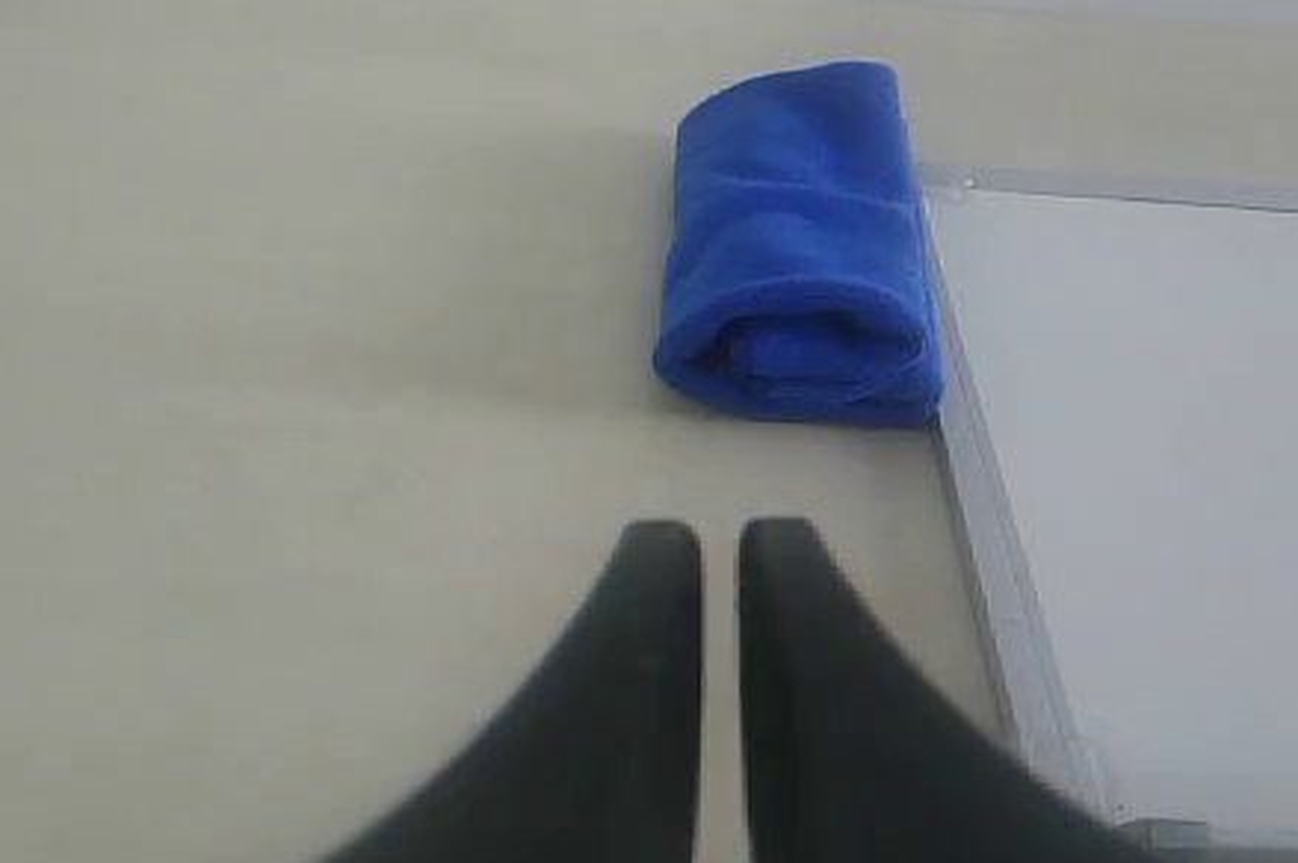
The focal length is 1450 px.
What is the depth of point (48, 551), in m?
0.35
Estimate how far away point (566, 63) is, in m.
0.60
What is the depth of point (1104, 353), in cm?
47.0
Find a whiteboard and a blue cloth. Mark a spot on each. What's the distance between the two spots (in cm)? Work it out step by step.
Whiteboard: pixel (1263, 474), depth ≈ 42.9 cm
Blue cloth: pixel (796, 249), depth ≈ 41.5 cm
Offset in the image plane ≈ 15.2 cm
Depth offset = 42.9 − 41.5 = 1.4 cm
Straight-line distance = √(offset in the image plane² + depth offset²) = √(15.2² + 1.4²) = 15.3 cm
